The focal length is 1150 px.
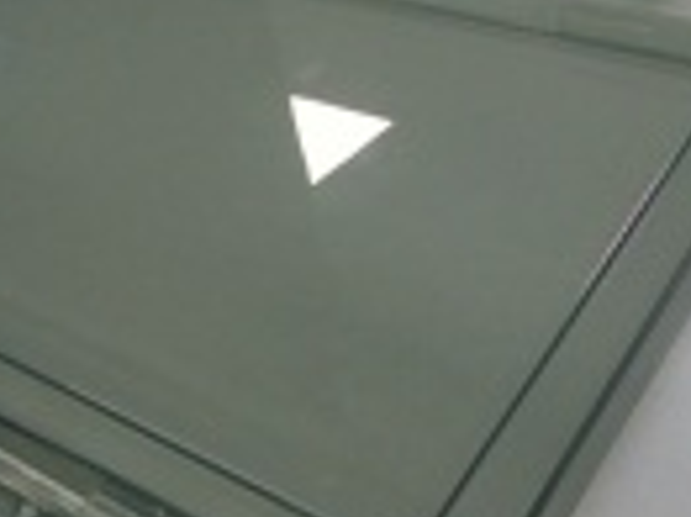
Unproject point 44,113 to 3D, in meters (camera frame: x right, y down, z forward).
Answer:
(-0.066, -0.032, 0.244)

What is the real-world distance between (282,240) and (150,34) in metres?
0.069

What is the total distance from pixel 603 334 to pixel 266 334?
55mm

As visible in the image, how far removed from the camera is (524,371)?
7.22 inches

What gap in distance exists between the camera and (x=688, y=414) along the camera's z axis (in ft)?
0.578

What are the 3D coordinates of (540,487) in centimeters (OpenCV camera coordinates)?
(2.7, 3.2, 16.9)

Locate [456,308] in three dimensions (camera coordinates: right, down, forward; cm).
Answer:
(1.7, 0.8, 19.4)

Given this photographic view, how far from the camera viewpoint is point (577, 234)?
197 millimetres

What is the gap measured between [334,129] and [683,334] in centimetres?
7.5

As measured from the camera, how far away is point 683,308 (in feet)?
0.595

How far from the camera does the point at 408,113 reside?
0.728 feet

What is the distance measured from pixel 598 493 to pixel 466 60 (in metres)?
0.091

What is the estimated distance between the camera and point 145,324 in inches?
8.11

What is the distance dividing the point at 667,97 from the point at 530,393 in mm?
62

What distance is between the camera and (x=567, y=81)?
0.217 meters

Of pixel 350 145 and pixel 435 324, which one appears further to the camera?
pixel 350 145

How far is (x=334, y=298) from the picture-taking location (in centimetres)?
20.1

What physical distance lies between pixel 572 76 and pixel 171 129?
7.8cm

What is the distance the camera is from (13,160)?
238mm

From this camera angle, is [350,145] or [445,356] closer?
[445,356]
